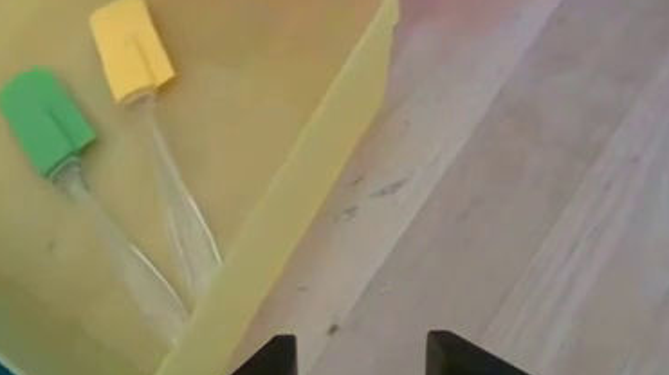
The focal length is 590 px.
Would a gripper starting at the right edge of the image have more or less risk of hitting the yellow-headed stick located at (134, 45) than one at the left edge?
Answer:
Less
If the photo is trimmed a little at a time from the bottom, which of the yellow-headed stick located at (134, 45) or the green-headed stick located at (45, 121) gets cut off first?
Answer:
The green-headed stick
